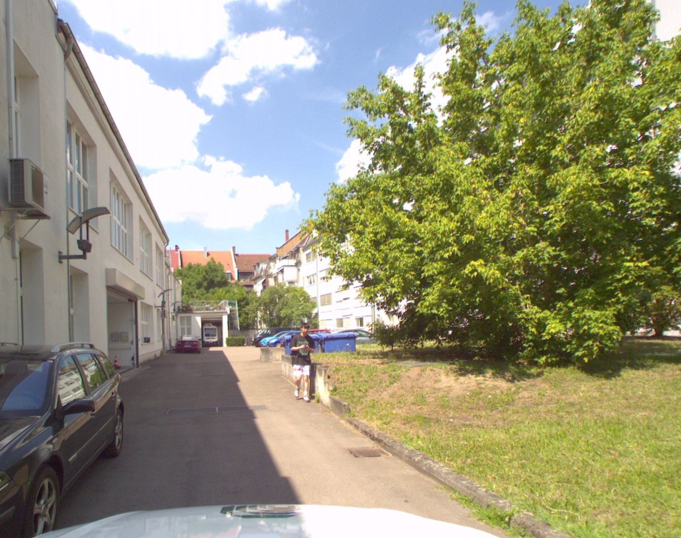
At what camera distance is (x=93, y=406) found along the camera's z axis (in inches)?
136

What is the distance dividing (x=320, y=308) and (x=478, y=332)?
49396 mm

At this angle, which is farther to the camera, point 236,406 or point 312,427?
point 236,406

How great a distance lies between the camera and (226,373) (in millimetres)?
17143

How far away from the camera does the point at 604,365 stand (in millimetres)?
9331

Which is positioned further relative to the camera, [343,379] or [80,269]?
[80,269]

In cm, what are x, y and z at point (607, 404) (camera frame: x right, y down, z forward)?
(358, 189, 697)

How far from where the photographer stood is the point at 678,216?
9155mm

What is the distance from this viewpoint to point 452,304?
9.86 m

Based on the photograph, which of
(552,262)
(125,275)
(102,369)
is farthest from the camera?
(125,275)

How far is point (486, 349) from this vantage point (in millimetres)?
10661

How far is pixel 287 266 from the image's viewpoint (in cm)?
6681

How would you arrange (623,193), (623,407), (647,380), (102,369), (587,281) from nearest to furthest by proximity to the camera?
(102,369), (623,407), (647,380), (623,193), (587,281)

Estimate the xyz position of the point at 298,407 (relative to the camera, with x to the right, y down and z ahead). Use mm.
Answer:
(-890, 2812, 9145)

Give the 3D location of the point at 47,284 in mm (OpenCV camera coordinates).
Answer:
(-6065, 250, 8532)

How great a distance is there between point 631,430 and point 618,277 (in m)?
4.10

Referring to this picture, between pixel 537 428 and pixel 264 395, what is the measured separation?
6598 mm

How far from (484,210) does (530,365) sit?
3400 mm

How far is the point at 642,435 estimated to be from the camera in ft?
19.1

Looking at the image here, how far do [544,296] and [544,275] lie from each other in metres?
1.04

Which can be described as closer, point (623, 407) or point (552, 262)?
point (623, 407)

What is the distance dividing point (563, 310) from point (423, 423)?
4.22 metres

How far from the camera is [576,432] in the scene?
5889mm
